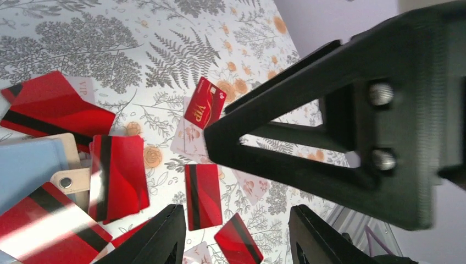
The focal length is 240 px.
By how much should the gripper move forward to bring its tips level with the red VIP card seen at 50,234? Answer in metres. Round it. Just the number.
0.07

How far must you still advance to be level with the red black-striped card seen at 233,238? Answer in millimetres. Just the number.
170

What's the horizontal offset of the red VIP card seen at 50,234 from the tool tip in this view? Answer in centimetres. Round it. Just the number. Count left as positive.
+16

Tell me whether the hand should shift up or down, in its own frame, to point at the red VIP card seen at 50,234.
down

